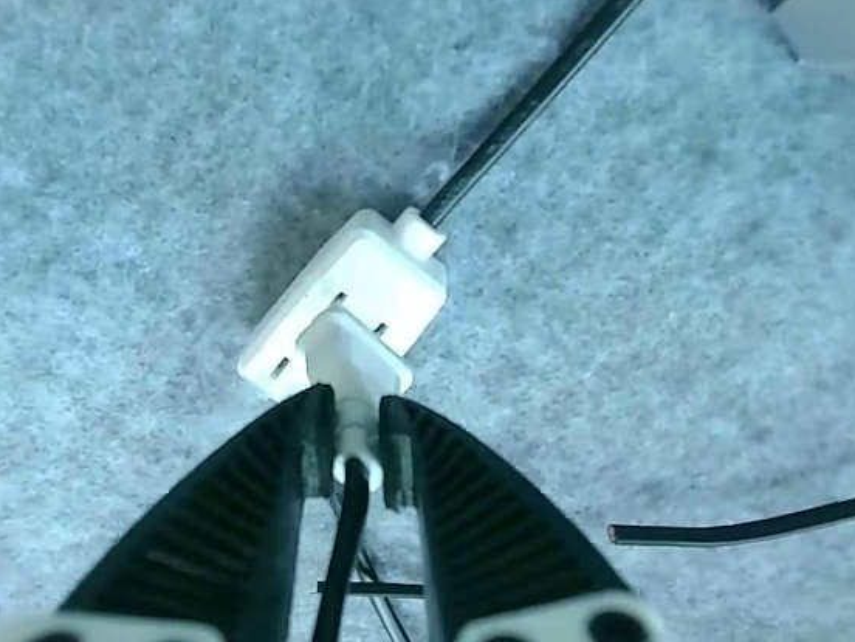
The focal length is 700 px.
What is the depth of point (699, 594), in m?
0.217
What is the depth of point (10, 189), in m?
0.171
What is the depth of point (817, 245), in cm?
16.4
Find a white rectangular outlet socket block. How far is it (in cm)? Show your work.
Pixel: (380, 270)
Edges: (302, 270), (401, 354)
Apparent size = sqrt((401 - 302)^2 + (354 - 270)^2) = 130 px
True size: about 3.0 cm
Distance = focal length * true size / apparent size = 700 * 3.0 / 130 = 16.2 cm
